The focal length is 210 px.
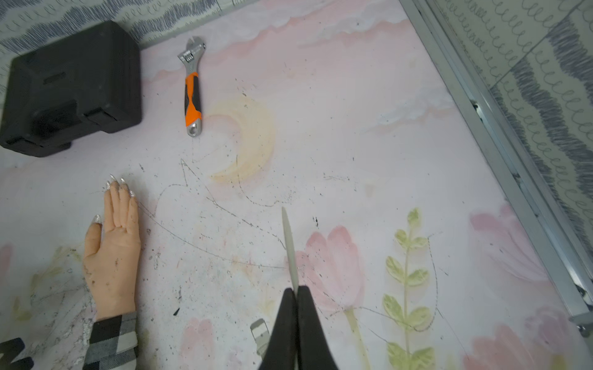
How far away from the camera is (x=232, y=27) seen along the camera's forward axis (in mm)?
418

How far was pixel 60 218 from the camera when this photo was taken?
0.379m

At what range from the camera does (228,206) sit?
33.3cm

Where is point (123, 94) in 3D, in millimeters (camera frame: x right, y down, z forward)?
(-302, -143, 368)

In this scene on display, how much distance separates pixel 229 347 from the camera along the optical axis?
0.935ft

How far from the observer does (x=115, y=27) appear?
1.283 ft

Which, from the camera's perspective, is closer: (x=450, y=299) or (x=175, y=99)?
(x=450, y=299)

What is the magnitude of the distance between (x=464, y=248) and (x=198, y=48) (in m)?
0.535

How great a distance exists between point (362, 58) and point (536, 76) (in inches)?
9.38

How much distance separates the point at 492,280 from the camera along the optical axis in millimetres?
256

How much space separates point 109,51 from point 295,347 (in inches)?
20.41

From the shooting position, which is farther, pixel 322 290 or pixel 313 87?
pixel 313 87

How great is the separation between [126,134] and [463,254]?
1.914ft

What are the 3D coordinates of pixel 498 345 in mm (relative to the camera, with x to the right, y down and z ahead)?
(238, 178, 241)

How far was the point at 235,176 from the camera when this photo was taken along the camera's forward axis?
0.342 m

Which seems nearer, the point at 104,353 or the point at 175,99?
the point at 104,353

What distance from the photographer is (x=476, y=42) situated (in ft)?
1.153
